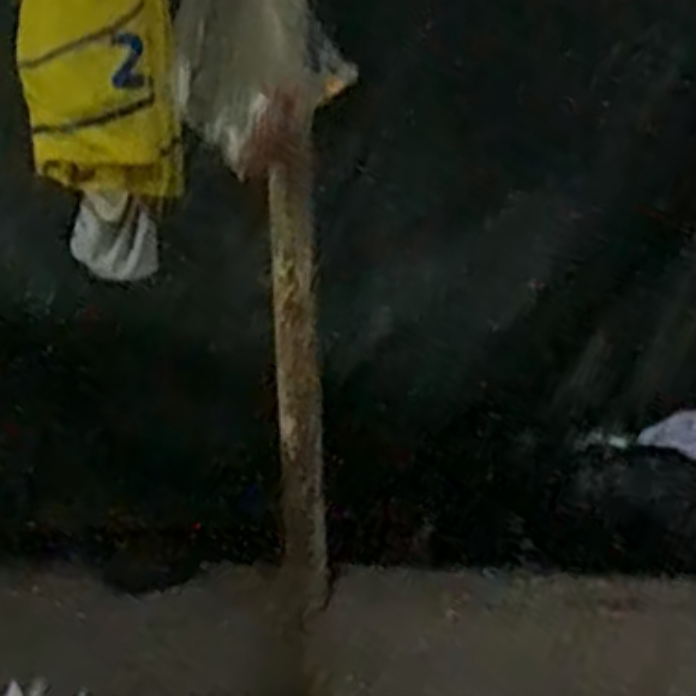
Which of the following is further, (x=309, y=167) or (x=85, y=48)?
(x=309, y=167)

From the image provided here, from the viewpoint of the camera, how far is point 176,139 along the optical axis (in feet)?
4.655

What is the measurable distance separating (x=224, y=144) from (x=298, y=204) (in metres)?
0.154

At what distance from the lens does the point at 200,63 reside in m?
1.344

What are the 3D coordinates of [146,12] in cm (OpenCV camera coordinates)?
(-24.4, -40.8, 135.1)

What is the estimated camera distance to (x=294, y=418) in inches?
60.46

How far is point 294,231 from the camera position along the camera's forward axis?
1.479m

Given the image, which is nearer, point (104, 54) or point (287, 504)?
point (104, 54)

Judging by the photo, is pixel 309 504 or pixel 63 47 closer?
pixel 63 47

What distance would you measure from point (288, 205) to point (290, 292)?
11.6 centimetres

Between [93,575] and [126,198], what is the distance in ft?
1.664

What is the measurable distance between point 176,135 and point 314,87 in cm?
18.7

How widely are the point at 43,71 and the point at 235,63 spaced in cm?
22.8

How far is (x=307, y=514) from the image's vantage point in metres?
1.585

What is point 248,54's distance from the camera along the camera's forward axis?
1.345m

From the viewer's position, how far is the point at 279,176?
145.5cm

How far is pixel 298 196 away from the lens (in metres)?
1.478

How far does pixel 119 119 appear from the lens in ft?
4.481

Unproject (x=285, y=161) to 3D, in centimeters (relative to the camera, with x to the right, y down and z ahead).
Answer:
(-8.2, -24.4, 145.0)

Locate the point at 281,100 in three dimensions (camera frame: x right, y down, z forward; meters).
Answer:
(-0.083, -0.311, 1.394)

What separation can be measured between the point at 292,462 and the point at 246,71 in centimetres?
53.4
